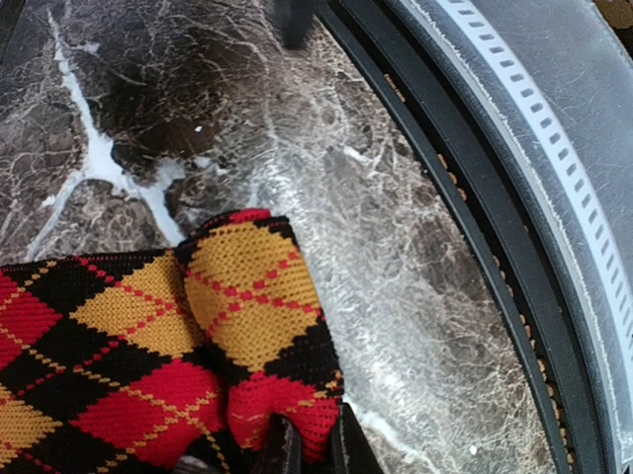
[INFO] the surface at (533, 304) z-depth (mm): 135
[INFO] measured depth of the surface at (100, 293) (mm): 87
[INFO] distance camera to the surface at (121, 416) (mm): 76
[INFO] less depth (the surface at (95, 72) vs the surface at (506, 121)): surface at (95, 72)
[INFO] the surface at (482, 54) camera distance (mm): 162
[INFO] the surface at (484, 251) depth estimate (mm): 133
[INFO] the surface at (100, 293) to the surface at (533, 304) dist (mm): 176
